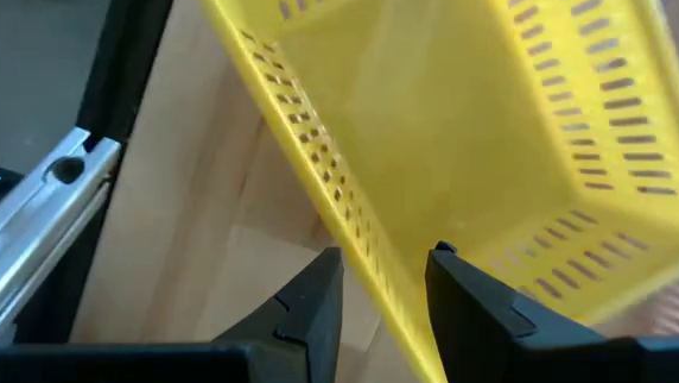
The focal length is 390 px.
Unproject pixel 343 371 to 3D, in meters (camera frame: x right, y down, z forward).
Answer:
(0.002, 0.088, 0.187)

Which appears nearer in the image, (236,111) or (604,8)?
(604,8)

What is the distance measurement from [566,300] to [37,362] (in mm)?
157

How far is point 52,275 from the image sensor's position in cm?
16.9

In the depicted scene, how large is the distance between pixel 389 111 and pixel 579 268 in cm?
10.0

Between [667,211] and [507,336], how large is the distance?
0.410 feet

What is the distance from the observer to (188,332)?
17.8 cm

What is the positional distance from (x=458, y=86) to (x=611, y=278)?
0.318 feet

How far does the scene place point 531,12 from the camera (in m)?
0.157

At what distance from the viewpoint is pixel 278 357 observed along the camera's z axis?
42 millimetres

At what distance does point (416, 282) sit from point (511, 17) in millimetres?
124

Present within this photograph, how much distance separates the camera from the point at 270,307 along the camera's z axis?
69mm

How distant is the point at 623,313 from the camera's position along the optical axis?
0.192 meters

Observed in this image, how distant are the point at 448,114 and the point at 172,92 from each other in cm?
11.8

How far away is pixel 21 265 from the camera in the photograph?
5.39 inches

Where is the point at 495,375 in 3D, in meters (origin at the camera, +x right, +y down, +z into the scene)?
(0.027, 0.032, 0.065)

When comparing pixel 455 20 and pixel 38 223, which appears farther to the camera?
pixel 455 20

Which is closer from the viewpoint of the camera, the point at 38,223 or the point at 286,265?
the point at 38,223

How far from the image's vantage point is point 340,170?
15.2cm

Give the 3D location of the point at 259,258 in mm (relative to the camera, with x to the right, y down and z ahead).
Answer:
(-36, 31, 175)

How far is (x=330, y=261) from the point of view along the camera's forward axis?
9.3 centimetres
